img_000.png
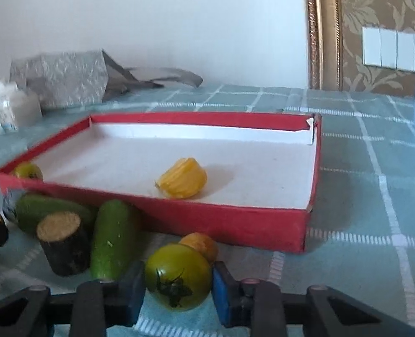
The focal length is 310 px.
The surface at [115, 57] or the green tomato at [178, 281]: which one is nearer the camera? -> It's the green tomato at [178, 281].
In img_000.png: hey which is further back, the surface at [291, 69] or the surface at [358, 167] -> The surface at [291, 69] is further away.
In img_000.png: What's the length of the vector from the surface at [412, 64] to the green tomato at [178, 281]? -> Straight line: 749 millimeters.
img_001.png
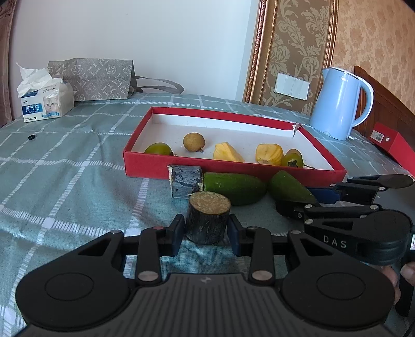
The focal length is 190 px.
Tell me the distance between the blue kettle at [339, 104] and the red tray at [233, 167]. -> Estimated: 525 millimeters.
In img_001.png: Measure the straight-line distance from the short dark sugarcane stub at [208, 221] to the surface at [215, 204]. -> The distance is about 15 millimeters.
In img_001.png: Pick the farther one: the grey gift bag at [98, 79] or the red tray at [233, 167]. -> Farther: the grey gift bag
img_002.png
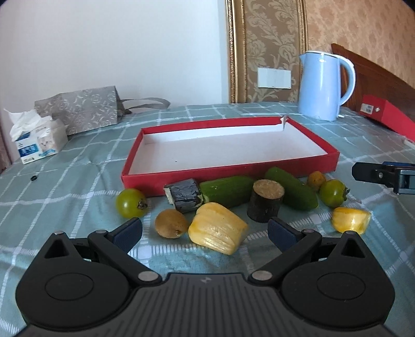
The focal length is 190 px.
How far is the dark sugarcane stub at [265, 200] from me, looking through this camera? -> Approximately 179 millimeters.
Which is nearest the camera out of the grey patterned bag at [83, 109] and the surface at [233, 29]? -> That's the grey patterned bag at [83, 109].
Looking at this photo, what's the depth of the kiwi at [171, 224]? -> Its depth is about 169 millimeters.
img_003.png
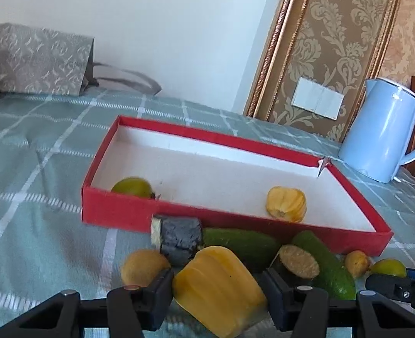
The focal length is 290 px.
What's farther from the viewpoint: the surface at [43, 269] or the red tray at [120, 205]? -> The red tray at [120, 205] is the farther one.
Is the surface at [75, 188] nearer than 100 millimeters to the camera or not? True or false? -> False
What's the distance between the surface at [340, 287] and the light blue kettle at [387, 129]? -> Roughly 514 millimeters.
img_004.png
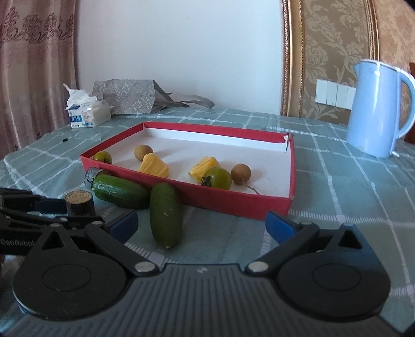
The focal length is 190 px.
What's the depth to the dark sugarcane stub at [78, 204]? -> Roughly 166 millimeters.
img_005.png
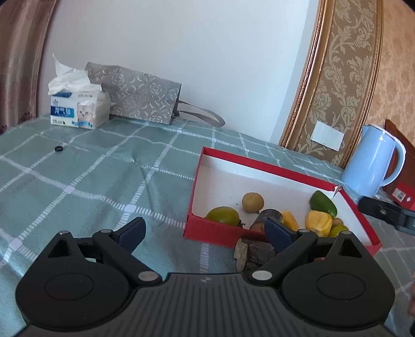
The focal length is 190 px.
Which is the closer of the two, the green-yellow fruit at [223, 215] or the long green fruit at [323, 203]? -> The green-yellow fruit is closest.
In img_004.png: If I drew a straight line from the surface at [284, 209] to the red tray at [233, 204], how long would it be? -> Just about 51 millimeters.
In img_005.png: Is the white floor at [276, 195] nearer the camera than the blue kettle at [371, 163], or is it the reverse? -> The white floor, it seems.
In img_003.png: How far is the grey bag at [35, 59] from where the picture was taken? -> 446 millimeters, roughly.
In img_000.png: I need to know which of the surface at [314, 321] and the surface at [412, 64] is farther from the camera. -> The more distant is the surface at [412, 64].
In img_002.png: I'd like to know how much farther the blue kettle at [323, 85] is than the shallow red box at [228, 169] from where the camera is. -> The blue kettle at [323, 85] sits 271 millimeters further back.
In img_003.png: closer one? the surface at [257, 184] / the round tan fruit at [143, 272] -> Pretty sure it's the round tan fruit at [143, 272].
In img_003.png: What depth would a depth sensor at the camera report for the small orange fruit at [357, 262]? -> 229 millimeters.
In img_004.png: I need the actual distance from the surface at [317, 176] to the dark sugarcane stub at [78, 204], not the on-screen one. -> 323 millimeters
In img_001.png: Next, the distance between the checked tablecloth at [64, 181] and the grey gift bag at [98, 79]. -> It comes to 400 millimeters.
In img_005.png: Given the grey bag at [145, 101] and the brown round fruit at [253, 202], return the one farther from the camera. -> The grey bag is the more distant one.
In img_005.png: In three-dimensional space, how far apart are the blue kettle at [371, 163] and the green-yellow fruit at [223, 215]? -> Looks like 583 millimeters.
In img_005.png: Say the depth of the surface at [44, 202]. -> About 163 millimeters.
